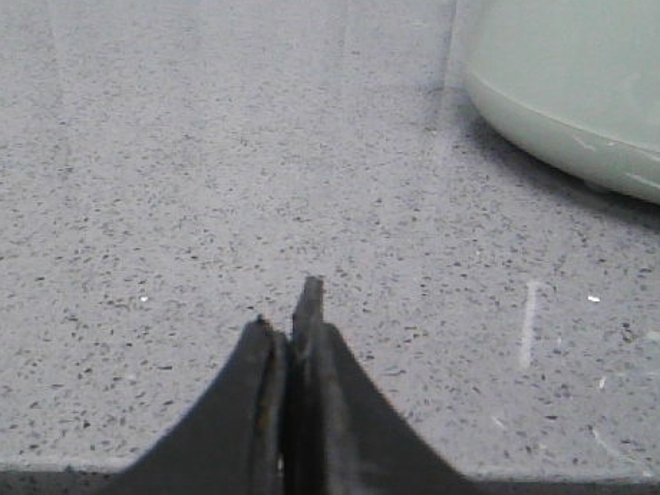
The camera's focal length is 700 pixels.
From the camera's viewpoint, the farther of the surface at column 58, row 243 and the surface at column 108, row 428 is the surface at column 58, row 243.
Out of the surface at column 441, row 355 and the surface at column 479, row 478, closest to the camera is the surface at column 479, row 478.
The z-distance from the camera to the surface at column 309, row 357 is 0.111 metres.
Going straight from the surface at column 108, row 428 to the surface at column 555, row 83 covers 0.225 metres.
